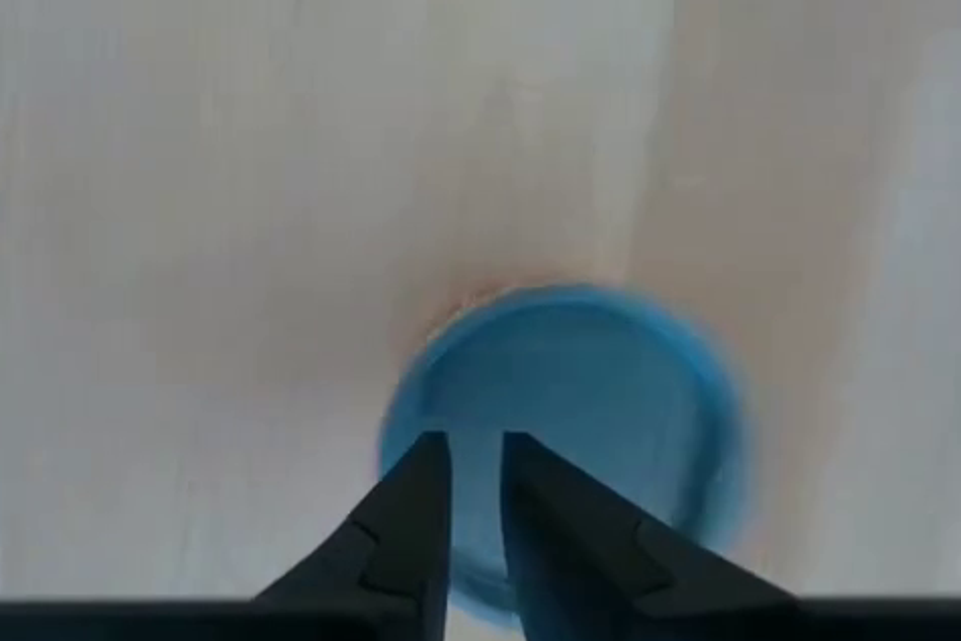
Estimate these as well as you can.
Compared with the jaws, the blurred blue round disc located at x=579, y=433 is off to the right.
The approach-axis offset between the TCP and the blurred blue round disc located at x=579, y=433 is 3.0 cm.
